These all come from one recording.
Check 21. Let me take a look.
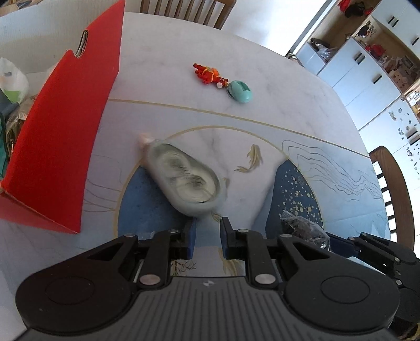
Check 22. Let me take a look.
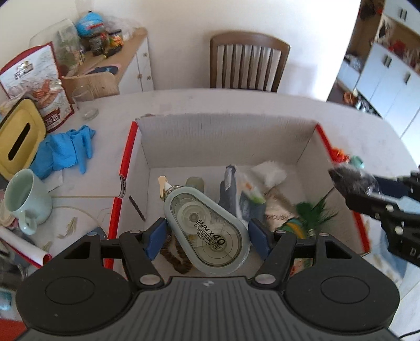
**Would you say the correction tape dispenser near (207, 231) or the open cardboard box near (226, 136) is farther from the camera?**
The open cardboard box

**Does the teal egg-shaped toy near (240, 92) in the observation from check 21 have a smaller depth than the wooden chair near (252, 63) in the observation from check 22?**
Yes

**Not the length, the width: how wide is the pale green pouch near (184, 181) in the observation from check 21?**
40 mm

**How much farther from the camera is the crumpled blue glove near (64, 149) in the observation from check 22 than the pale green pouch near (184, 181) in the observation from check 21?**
151 mm

